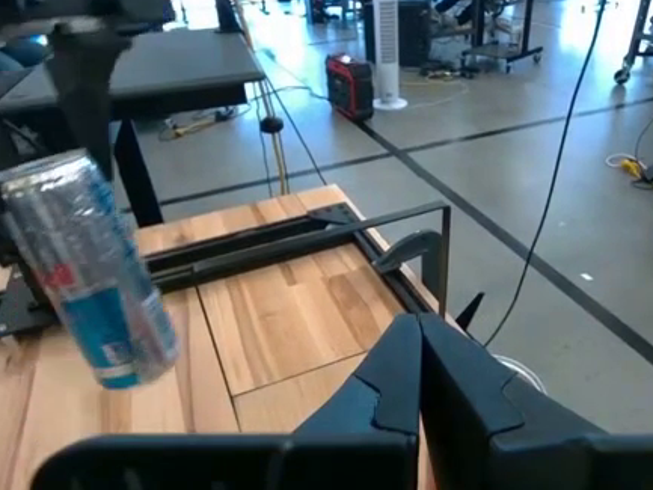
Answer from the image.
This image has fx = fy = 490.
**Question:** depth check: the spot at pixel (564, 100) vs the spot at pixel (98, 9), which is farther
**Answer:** spot at pixel (564, 100)

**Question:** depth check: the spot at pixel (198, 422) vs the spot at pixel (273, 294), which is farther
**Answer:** spot at pixel (273, 294)

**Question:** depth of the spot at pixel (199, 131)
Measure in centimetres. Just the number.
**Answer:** 370

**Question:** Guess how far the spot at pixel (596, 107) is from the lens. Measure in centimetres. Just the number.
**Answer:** 342

